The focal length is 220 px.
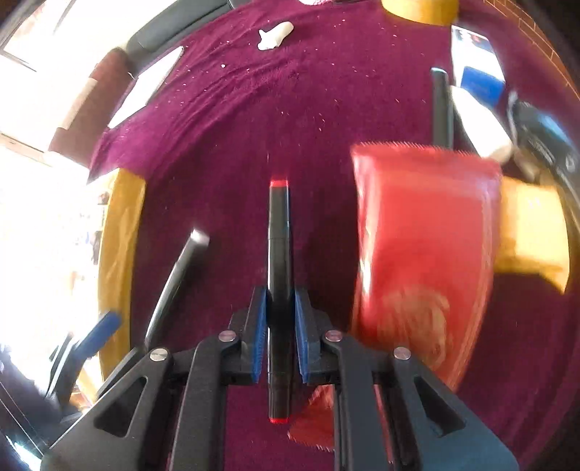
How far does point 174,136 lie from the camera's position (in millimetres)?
232

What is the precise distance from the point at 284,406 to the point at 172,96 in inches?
15.58

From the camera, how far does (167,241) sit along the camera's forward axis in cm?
19.5

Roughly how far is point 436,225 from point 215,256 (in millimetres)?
146

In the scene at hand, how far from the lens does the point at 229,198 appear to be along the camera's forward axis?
0.563 ft

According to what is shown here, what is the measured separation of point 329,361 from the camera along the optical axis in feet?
0.218

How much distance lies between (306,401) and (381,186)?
5.20 inches

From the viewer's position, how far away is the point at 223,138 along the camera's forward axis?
0.191 meters

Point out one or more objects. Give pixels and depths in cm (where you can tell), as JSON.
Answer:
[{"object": "red packet", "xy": [424, 261]}, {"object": "black marker", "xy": [278, 290], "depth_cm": 10.5}]

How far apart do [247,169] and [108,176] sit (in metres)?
0.175

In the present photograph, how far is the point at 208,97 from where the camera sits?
0.725 ft

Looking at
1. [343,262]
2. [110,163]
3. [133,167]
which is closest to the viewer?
[343,262]

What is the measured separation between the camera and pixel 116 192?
180 millimetres

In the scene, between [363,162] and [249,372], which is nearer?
[249,372]

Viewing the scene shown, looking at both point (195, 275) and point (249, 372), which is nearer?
point (249, 372)

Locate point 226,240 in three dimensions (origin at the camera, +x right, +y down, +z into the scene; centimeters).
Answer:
(-3.9, 0.1, 16.5)

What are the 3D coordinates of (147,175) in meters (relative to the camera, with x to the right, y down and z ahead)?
(-0.164, -0.078, 0.239)

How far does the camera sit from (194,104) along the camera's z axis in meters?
0.231
